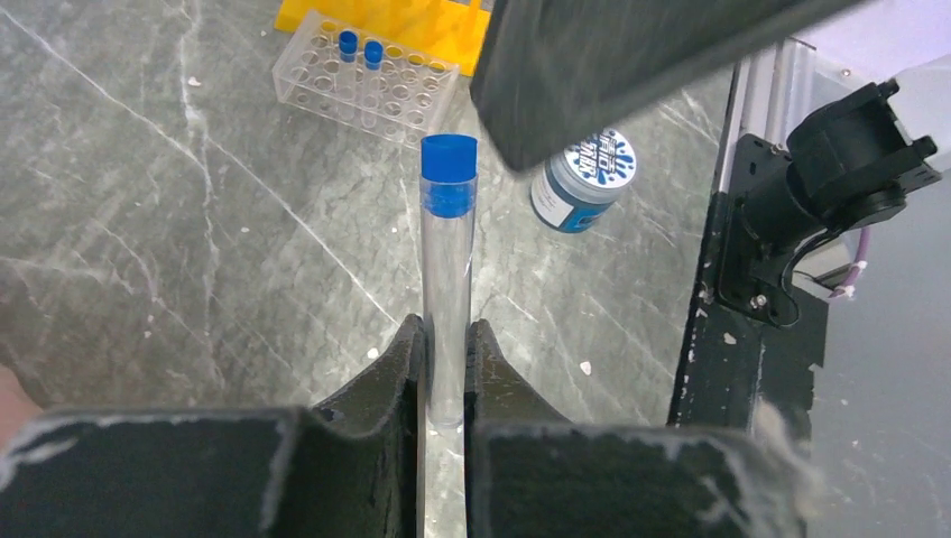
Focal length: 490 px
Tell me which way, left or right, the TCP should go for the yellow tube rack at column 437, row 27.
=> left
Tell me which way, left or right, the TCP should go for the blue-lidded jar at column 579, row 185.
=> right
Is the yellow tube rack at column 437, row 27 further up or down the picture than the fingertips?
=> up
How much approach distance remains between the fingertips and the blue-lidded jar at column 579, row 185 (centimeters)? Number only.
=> 19.1
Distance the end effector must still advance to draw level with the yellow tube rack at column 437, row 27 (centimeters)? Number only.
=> 37.7
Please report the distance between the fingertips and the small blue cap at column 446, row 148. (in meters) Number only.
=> 0.064
